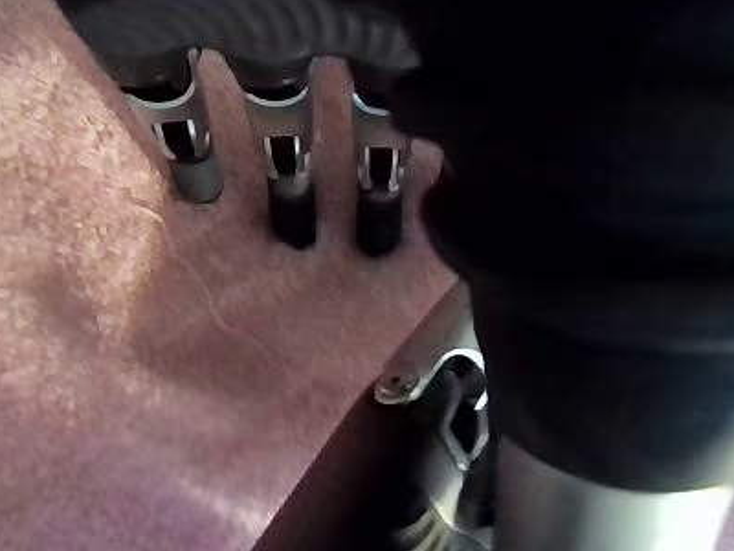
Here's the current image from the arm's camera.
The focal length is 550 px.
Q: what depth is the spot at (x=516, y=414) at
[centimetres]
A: 8.9 centimetres from the camera.
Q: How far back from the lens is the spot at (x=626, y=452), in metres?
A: Roughly 0.074 metres.
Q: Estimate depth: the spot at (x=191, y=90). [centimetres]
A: Around 12.4 centimetres.
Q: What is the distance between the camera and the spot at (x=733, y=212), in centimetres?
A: About 5.7 centimetres from the camera.
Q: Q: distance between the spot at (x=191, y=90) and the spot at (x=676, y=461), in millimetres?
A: That's roughly 115 millimetres.
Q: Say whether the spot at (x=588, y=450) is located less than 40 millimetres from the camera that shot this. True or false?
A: False
